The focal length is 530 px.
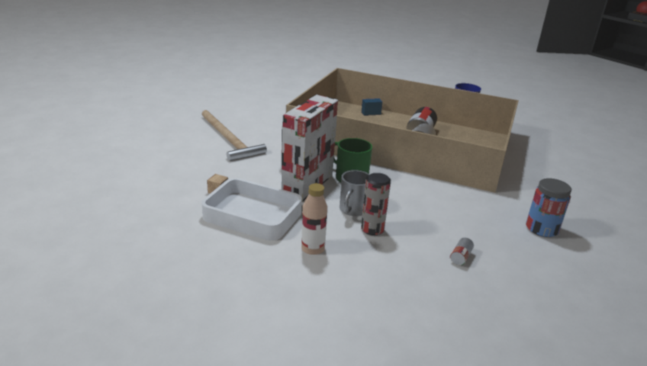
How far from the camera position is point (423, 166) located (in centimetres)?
141.2

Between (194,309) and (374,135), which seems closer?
(194,309)

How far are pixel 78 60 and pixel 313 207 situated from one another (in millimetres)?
1515

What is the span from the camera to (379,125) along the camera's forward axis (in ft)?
4.621

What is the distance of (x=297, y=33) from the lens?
8.703 feet

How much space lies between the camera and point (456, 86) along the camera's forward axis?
176.8 centimetres

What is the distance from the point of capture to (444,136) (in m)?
1.655

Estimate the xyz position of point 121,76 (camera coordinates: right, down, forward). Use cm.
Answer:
(-74.7, -39.4, 197.0)

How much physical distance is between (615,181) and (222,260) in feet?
3.580

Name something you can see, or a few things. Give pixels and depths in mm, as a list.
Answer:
- can (375,203): 1126 mm
- box (308,145): 1217 mm
- hammer (234,140): 1497 mm
- mug (351,158): 1319 mm

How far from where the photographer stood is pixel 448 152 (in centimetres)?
136.9

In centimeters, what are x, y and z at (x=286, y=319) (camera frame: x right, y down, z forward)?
(-6.5, 23.9, 93.5)

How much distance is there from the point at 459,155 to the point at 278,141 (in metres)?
0.522

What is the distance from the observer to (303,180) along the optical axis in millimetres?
1244

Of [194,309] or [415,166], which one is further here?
[415,166]

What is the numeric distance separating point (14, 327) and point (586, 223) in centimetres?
120.6

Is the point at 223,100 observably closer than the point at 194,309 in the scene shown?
No

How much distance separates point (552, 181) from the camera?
3.889ft
